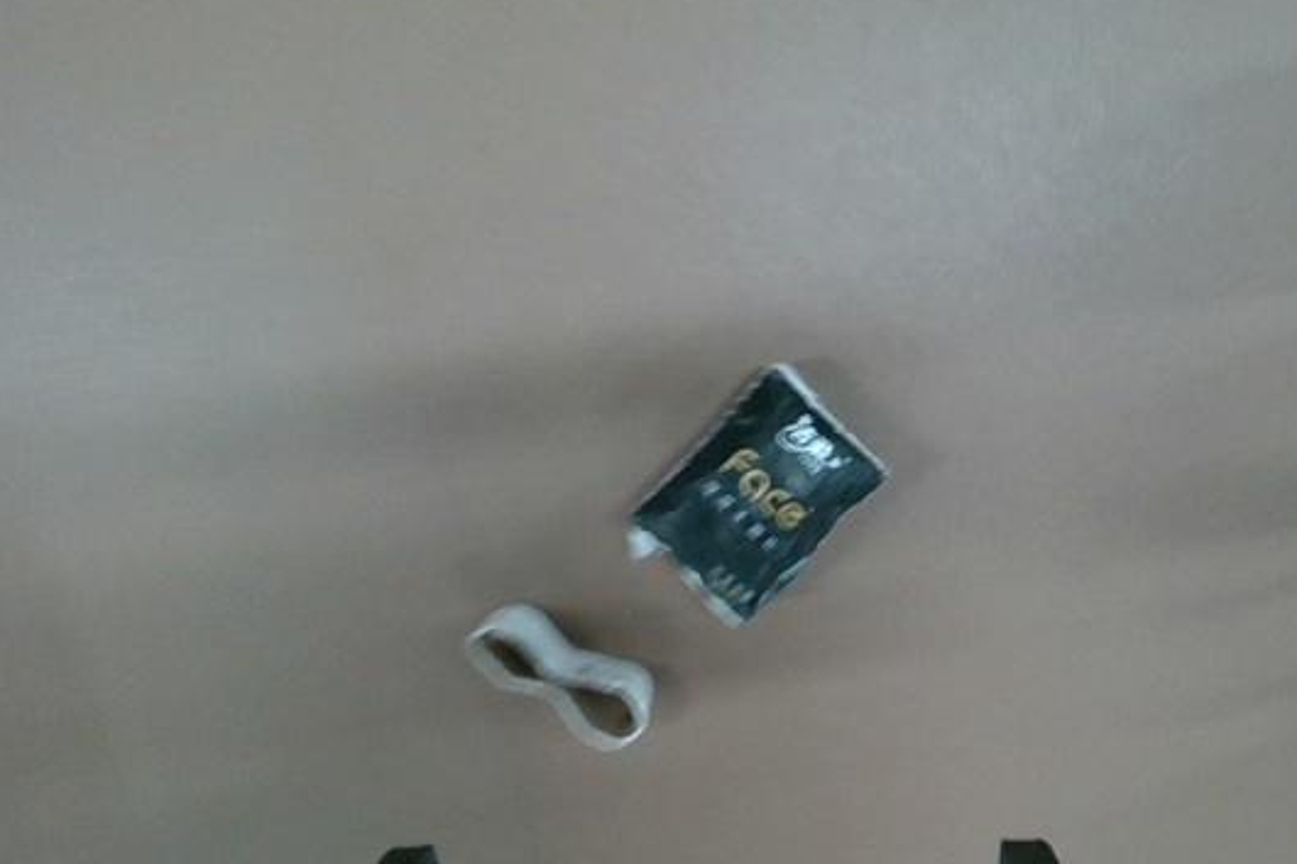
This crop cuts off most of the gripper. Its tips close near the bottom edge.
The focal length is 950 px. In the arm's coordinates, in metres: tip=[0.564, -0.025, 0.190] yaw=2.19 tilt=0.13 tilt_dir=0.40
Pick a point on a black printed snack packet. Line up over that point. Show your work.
Black printed snack packet: pixel (742, 512)
Where the gripper would land: (761, 567)
Offset right in the image ~ -0.006 m
Offset up in the image ~ 0.019 m
Image right, in the arm's axes = (cos(yaw), sin(yaw)) = (cos(2.19), sin(2.19)) = (-0.580, 0.814)
Image up, in the arm's axes = (-sin(yaw), cos(yaw)) = (-0.814, -0.580)
Move = offset right * image right + offset up * image up = -0.006 * (-0.580, 0.814) + 0.019 * (-0.814, -0.580) = (-0.012, -0.016) m
New position = tip + move = (0.564, -0.025) + (-0.012, -0.016) = (0.552, -0.041) m
Distance to move = sqrt((-0.012)**2 + (-0.016)**2) = 0.02000 m
Lined up before moving (within 0.02 m)? 0.02000 >= 0.02, so no
